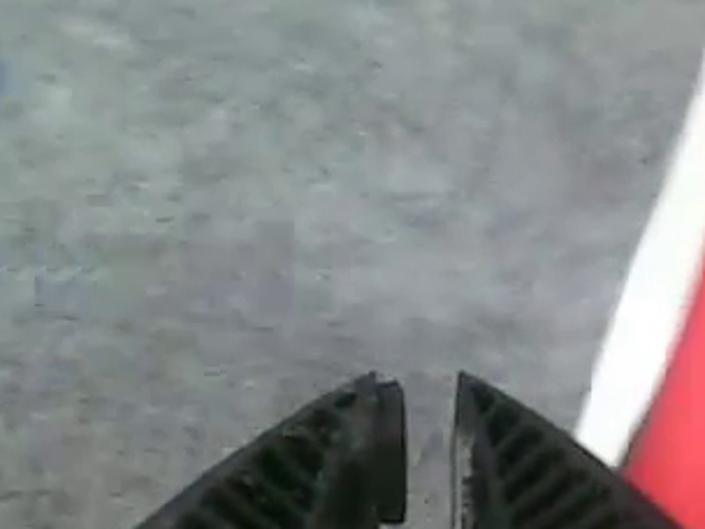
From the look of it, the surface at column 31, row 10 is 19.6 cm from the camera.
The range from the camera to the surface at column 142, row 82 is 19.8 cm.
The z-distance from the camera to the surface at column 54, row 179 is 20.5 cm.
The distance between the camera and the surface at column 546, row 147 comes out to 19.6 cm.
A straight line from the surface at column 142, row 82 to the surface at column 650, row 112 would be 9.4 cm long.
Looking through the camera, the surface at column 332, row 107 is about 19.7 cm away.
